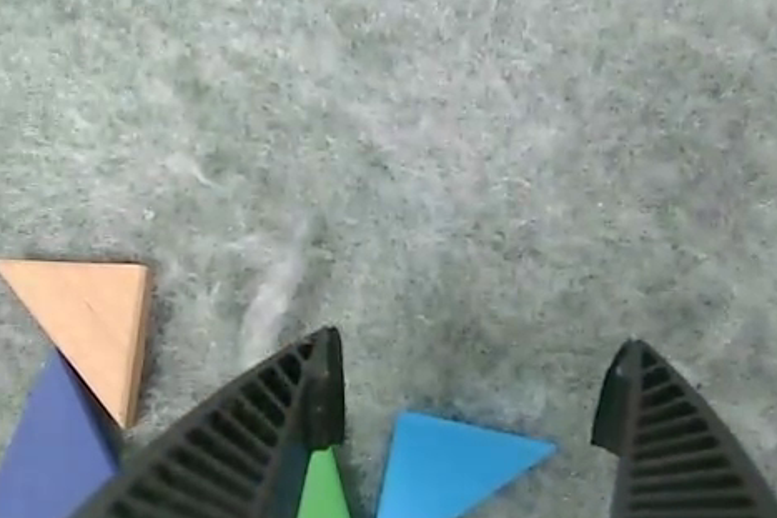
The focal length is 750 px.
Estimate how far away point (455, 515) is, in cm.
16.7
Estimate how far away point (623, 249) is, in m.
0.191
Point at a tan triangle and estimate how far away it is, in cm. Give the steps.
Location: (87, 308)
Opposite edges: (57, 345), (148, 274)
Size in pixels = sqrt((148 - 57)^2 + (345 - 274)^2) = 115 px
Physical size: about 2.6 cm
Depth = focal length * physical size / size in pixels = 750 * 2.6 / 115 = 17.0 cm
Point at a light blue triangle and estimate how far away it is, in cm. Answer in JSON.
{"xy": [443, 473], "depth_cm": 16.9}
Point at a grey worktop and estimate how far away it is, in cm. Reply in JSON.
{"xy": [518, 34], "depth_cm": 20.4}
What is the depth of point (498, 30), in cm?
20.4
